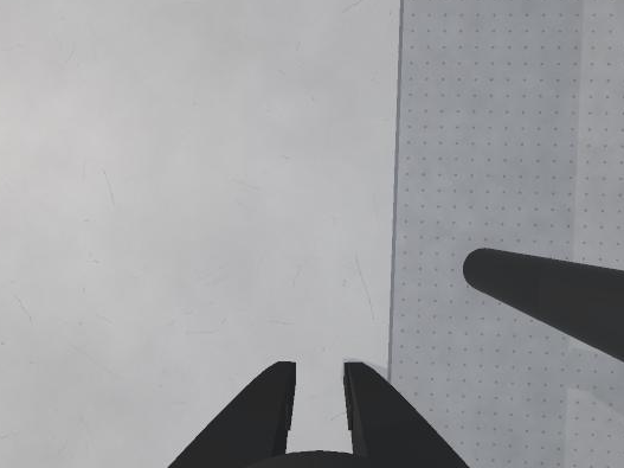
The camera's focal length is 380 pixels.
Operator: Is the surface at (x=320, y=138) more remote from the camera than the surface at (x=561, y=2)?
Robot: No.
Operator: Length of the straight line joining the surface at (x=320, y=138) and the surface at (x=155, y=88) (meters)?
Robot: 0.084
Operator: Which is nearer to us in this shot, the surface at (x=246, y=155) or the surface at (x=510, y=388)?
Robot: surface at (x=246, y=155)
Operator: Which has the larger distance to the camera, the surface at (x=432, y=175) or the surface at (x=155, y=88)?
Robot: surface at (x=432, y=175)
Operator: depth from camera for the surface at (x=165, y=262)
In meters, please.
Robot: 0.190
